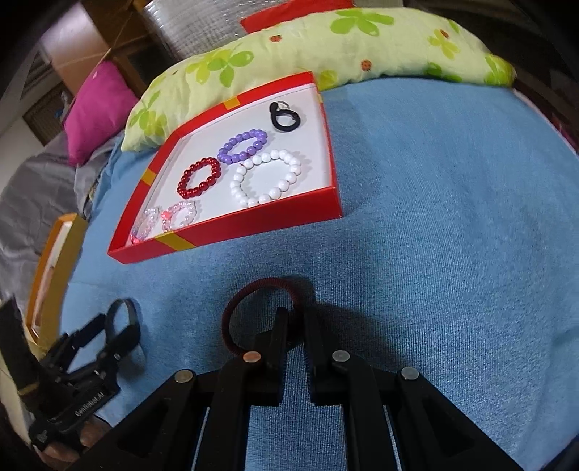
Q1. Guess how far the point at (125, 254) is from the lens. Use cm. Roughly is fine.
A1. 20 centimeters.

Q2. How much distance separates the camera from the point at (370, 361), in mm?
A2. Maybe 101 millimeters.

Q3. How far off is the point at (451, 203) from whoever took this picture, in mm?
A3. The point at (451, 203) sits about 125 millimeters away.

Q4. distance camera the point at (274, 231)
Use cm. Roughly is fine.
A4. Its depth is about 16 centimeters.

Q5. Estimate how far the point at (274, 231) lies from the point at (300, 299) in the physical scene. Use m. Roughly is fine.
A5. Around 0.06 meters.

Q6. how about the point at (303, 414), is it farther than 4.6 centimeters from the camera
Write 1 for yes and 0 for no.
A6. 1

